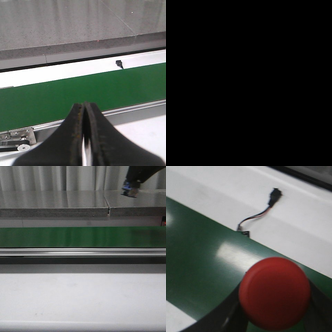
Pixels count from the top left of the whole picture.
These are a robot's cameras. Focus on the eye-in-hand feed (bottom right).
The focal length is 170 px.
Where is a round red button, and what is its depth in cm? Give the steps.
Position in the image: (274, 292)
Opposite edges: (257, 262), (293, 324)
Size in the image = sqrt((293 - 257)^2 + (324 - 262)^2) = 72 px
Physical size: about 3.5 cm
Depth = focal length * physical size / size in the image = 170 * 3.5 / 72 = 8.3 cm
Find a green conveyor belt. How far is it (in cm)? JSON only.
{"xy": [202, 266], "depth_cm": 27.9}
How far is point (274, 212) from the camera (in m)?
0.36
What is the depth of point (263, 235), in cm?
35.1
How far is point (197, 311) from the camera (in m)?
0.26
